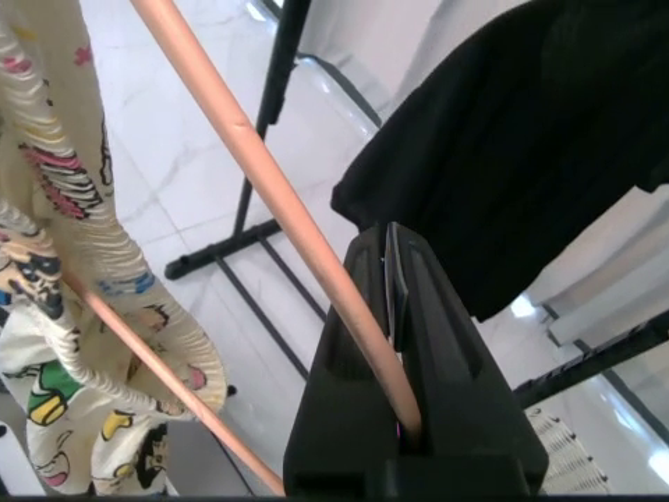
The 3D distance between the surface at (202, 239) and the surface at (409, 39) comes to 98.9 cm.
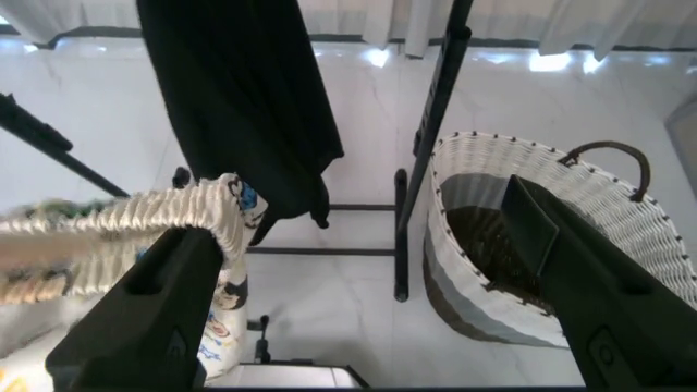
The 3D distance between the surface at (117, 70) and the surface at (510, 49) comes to 153.9 cm.
